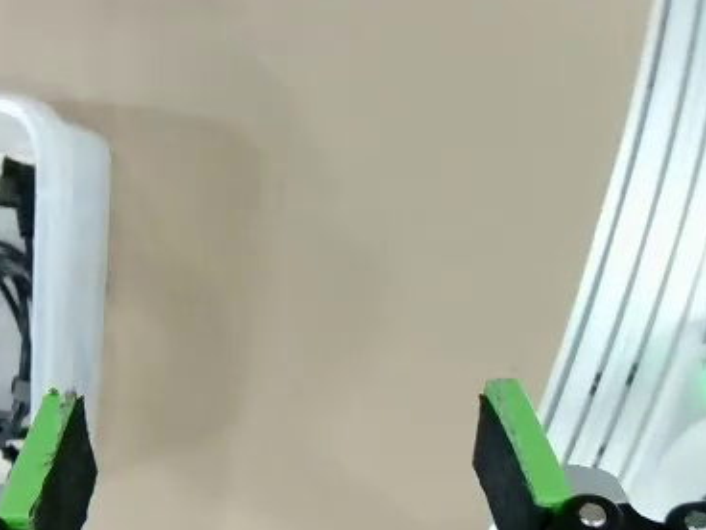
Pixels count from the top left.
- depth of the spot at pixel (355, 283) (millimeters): 460
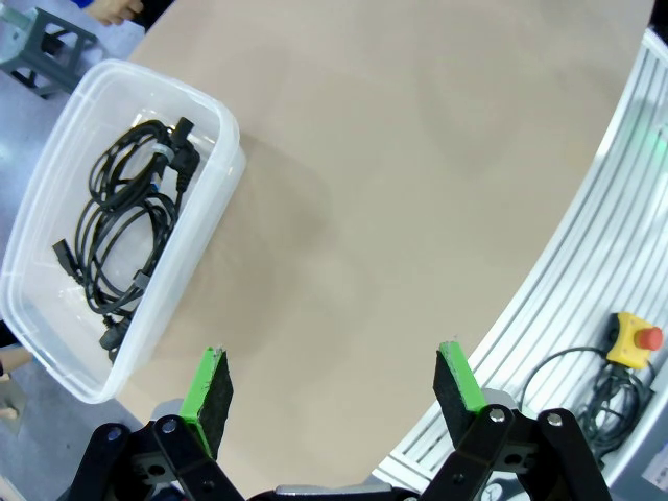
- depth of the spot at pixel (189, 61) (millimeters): 427
